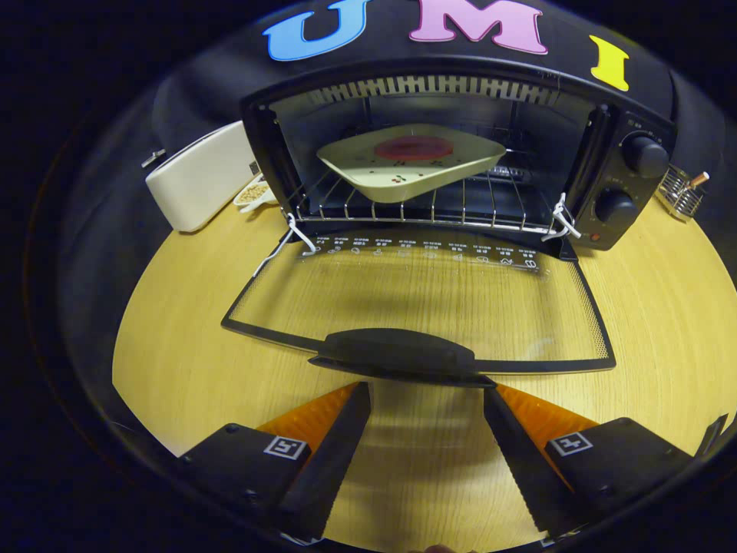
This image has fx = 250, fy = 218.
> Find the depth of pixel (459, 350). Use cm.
Approximately 12.0 cm
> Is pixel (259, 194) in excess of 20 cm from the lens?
Yes
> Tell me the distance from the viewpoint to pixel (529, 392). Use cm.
Approximately 13.1 cm
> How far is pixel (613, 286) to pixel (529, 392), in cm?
Approximately 15.5 cm
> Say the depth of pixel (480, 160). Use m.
Approximately 0.183 m
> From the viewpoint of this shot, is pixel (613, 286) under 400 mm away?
Yes
